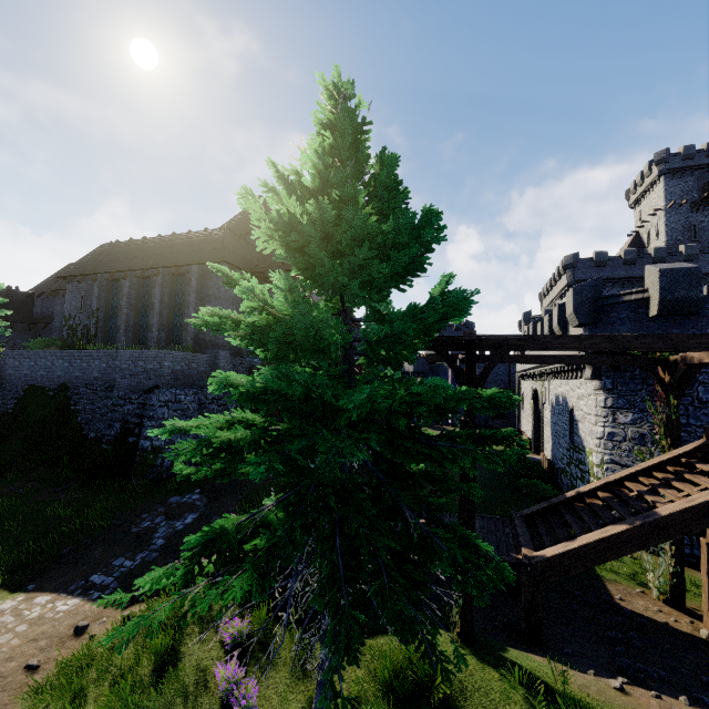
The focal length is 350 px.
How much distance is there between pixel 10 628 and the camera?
867cm

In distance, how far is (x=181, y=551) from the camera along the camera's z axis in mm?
10992

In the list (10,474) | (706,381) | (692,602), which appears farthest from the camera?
(10,474)

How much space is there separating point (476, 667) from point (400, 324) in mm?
6871

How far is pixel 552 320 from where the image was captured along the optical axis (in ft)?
76.7

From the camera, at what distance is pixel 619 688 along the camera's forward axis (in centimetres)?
632

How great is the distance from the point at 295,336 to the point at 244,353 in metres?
20.9

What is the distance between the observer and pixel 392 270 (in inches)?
190

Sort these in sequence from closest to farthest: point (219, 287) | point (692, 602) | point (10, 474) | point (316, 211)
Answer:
point (316, 211), point (692, 602), point (10, 474), point (219, 287)

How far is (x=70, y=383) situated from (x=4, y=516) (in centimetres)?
861

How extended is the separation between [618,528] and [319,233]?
29.8 ft

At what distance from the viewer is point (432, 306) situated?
4.48 metres

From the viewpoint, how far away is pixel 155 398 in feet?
56.3

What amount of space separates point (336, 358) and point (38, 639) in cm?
1003

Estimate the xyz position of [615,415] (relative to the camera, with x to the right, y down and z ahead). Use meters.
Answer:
(11.84, 2.79, 16.09)

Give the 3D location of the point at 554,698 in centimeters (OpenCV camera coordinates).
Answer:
(345, 594, 612)

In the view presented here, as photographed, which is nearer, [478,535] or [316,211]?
[316,211]

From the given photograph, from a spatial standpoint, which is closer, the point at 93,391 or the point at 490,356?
the point at 490,356

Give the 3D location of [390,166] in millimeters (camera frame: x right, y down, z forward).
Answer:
(554, -2888, 5453)

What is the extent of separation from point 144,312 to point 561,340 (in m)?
25.9

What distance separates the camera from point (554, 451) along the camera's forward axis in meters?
26.1

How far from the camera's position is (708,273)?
135 ft
